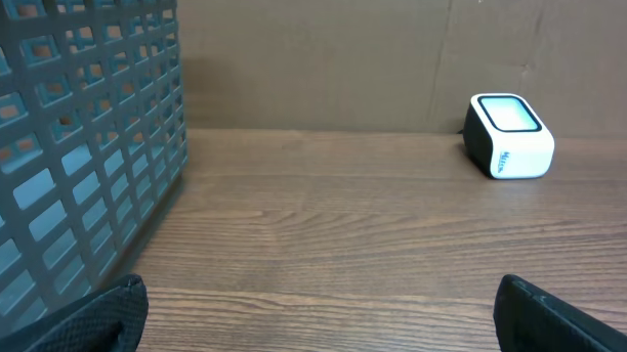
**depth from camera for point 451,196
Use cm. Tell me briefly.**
The camera sees point 451,196 at a depth of 43.3 cm.

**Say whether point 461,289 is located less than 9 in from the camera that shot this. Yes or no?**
No

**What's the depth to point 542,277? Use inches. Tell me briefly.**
The camera is separated from point 542,277 by 12.4 in.

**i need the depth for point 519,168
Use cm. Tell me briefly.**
Measured from the camera, point 519,168 is 46.2 cm away.

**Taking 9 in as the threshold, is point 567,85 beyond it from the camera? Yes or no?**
Yes

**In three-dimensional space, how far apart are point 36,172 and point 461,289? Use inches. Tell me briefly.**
Point 36,172 and point 461,289 are 13.1 in apart.

